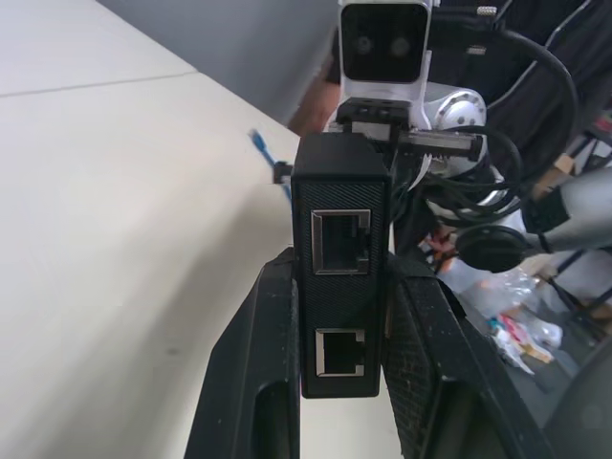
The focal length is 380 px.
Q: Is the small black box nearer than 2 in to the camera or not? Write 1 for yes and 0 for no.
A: 0
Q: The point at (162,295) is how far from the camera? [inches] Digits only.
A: 9.2
